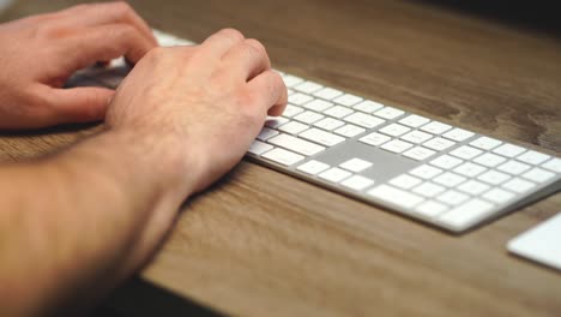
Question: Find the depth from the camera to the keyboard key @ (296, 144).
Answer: 836 mm

